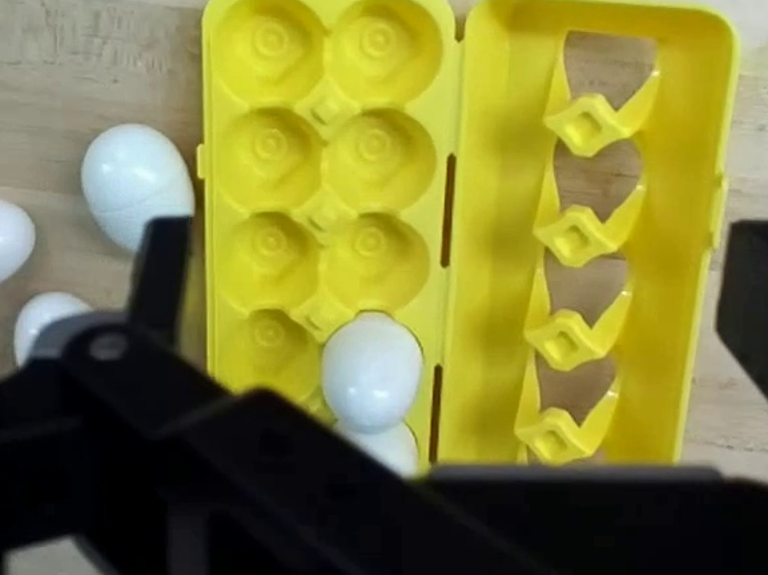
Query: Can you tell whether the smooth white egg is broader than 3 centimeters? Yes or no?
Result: Yes.
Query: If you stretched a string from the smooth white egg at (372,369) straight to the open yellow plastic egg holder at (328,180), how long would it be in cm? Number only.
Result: 8.3
